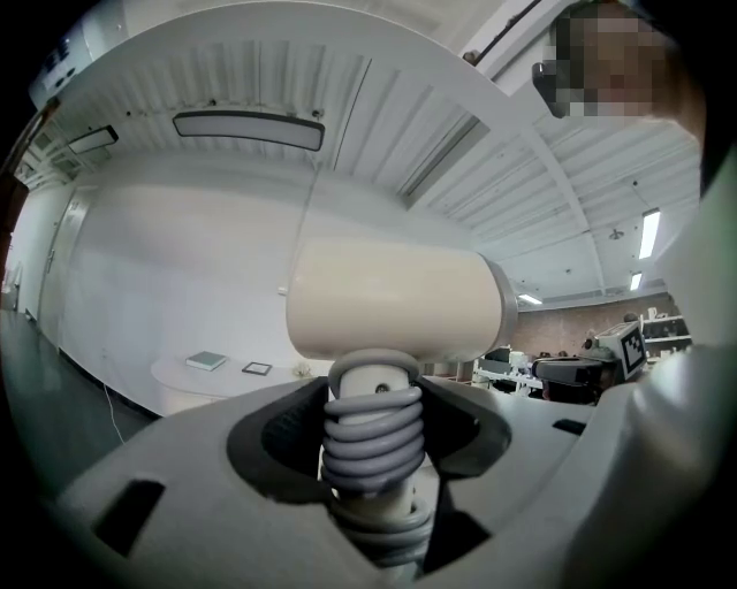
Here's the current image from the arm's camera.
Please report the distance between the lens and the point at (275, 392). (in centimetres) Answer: About 8.0 centimetres
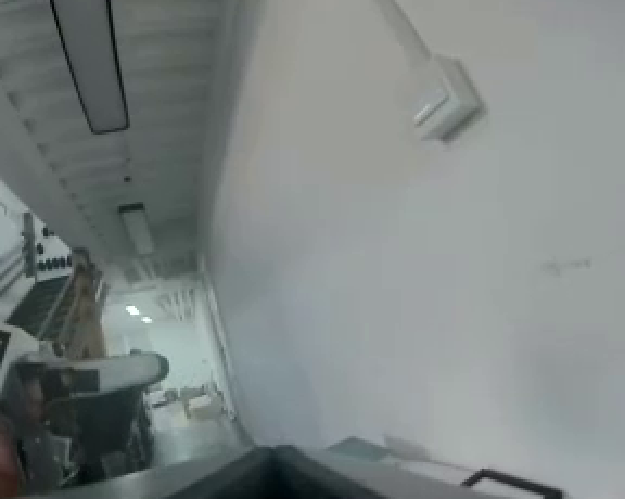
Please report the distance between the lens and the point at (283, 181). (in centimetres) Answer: About 109.8 centimetres
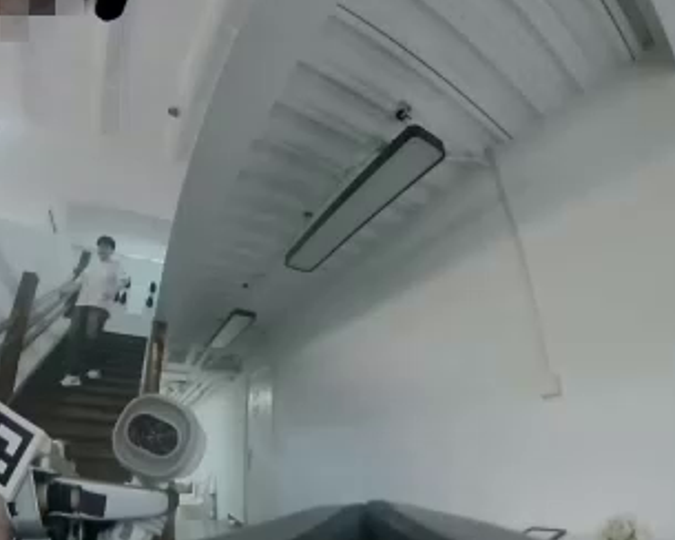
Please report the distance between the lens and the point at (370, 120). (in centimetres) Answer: About 164.3 centimetres
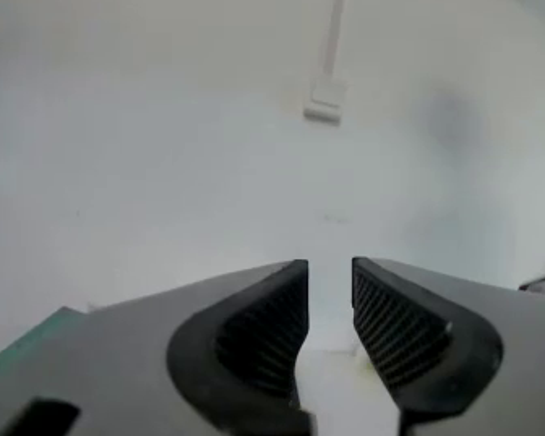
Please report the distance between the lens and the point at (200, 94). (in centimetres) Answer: About 50.8 centimetres
